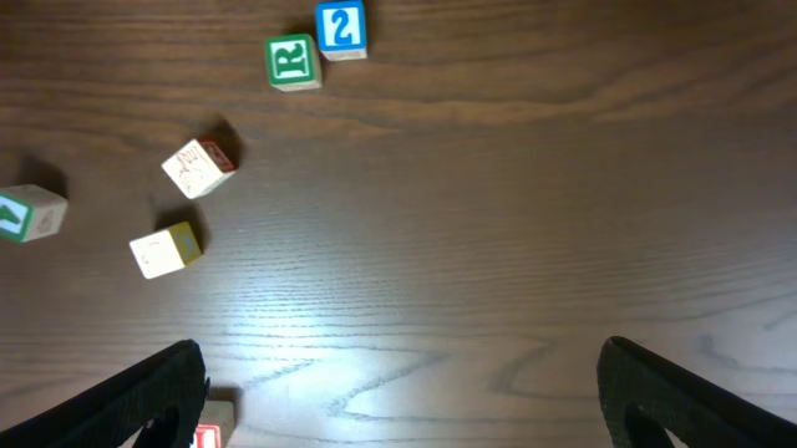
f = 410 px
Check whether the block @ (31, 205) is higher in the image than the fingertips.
Yes.
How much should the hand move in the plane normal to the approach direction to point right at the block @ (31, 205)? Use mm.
The gripper should go 251 mm left and 33 mm down.
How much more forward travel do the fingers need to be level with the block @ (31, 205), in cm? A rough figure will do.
Looks like 18 cm.
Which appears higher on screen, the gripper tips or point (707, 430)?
The gripper tips are higher in the photo.
